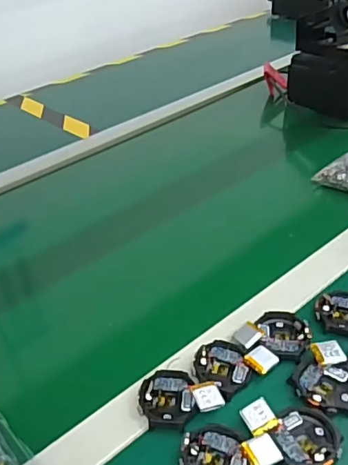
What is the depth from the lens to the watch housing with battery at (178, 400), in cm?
40.8
